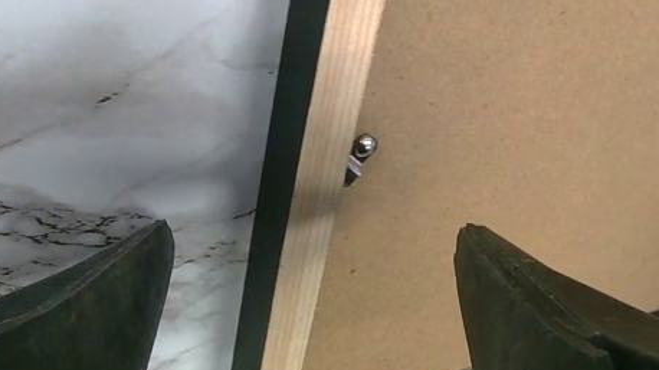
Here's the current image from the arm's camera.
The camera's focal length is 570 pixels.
### Estimate the straight-line distance from the gripper tips to the small metal clip located at (367,146). Report lengths in inches. Number only.
1.3

